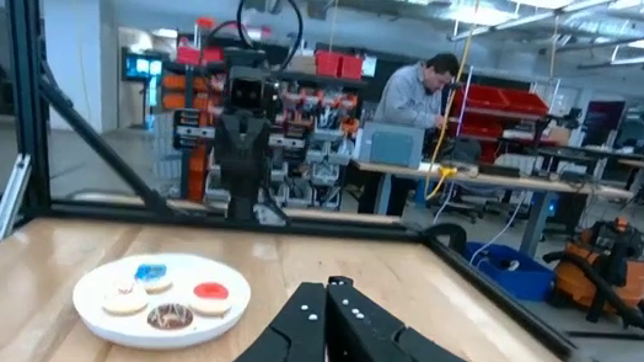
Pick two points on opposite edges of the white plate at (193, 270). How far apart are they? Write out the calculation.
Real span ≈ 18.4 cm
Edges: (73, 301), (248, 301)
Span in pixels = 248 − 73 = 175 px
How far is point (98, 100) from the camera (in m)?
4.39
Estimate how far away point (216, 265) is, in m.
0.54
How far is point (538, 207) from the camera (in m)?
2.73
